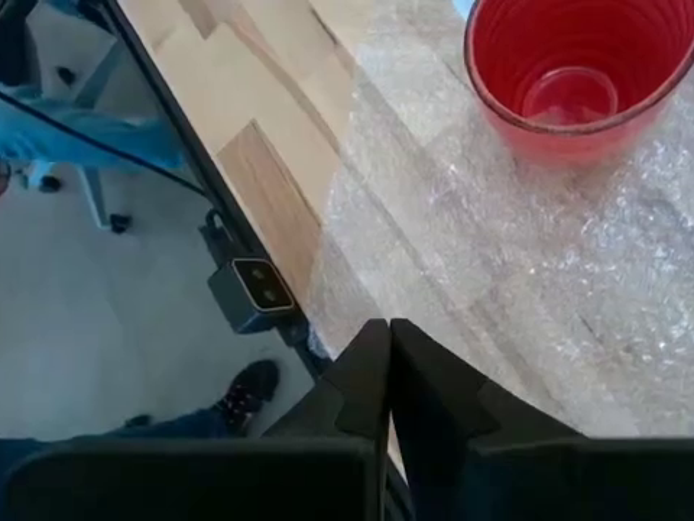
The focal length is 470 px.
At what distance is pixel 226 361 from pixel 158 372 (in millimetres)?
245

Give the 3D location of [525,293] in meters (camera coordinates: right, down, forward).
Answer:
(0.108, 0.020, 0.283)

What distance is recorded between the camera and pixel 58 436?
1504mm

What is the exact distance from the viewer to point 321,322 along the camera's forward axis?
33.7 centimetres

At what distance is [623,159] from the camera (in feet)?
0.869

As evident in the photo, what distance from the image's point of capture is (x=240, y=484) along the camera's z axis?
0.114 feet

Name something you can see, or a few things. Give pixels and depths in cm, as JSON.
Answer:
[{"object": "mug", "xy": [583, 65], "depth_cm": 27.3}]

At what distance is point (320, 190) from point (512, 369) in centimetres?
17.8

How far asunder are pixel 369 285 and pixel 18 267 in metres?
1.762

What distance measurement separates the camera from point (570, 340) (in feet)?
0.890

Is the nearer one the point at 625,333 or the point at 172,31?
the point at 625,333

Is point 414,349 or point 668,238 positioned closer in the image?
point 414,349

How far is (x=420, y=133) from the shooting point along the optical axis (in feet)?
1.033

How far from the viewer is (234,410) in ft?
3.853

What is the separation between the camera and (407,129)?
12.56 inches

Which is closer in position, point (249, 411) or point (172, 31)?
point (172, 31)

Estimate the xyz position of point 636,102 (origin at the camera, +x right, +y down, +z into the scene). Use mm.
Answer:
(160, -87, 258)

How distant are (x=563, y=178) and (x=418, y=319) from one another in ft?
0.403
